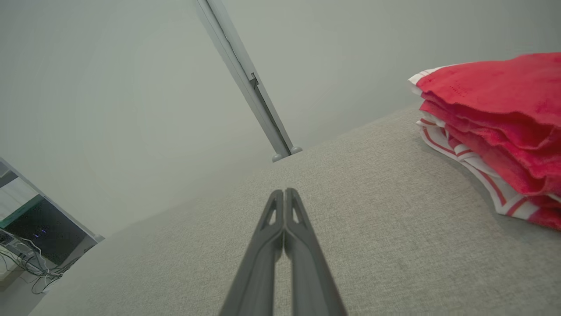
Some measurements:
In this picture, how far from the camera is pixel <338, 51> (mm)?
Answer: about 581 mm
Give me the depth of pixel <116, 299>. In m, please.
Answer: about 0.28 m
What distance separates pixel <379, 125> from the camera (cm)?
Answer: about 34 cm
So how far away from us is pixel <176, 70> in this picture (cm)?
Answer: about 62 cm
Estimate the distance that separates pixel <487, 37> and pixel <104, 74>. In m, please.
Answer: about 1.08 m
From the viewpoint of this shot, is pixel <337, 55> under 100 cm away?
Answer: yes
